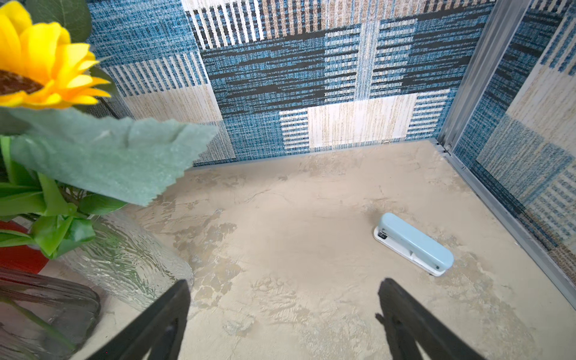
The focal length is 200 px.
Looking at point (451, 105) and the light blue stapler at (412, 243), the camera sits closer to the light blue stapler at (412, 243).
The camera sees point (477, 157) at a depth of 45.8 cm.
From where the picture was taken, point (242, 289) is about 32.7 cm away.
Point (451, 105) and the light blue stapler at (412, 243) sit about 37.3 cm from each other.
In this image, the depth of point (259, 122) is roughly 51.3 cm.
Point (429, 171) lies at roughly 43.8 cm from the camera.
